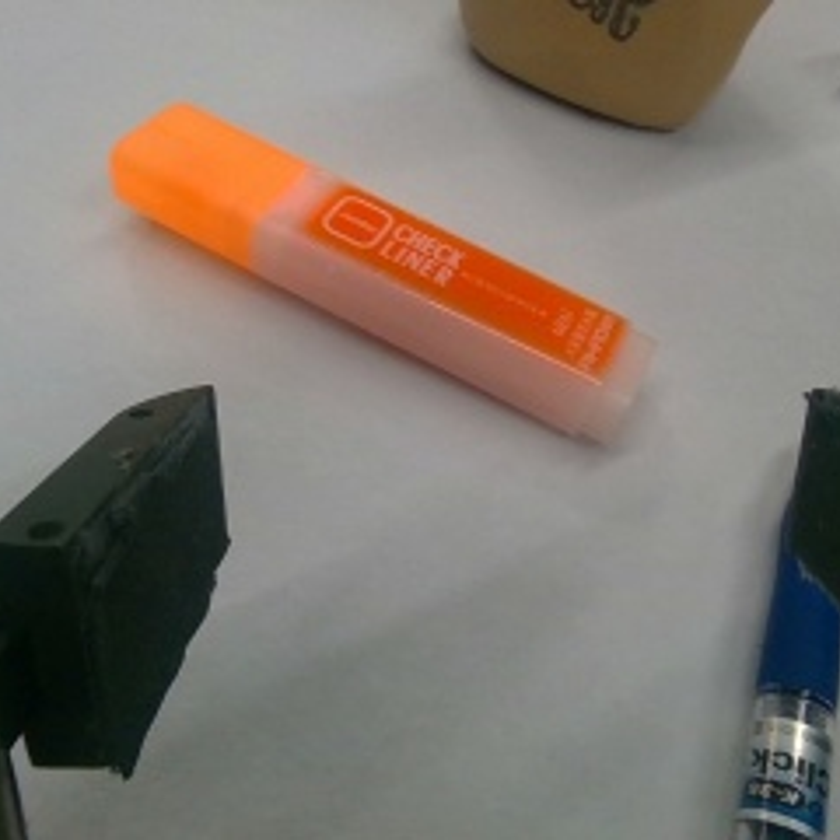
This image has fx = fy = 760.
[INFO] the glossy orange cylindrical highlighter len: 11.4 centimeters
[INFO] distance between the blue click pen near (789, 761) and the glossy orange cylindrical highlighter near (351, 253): 11.2 centimeters
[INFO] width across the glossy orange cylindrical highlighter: 2.5 centimeters
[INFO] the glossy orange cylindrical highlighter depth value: 14.6 centimeters
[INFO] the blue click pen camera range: 11.1 centimeters
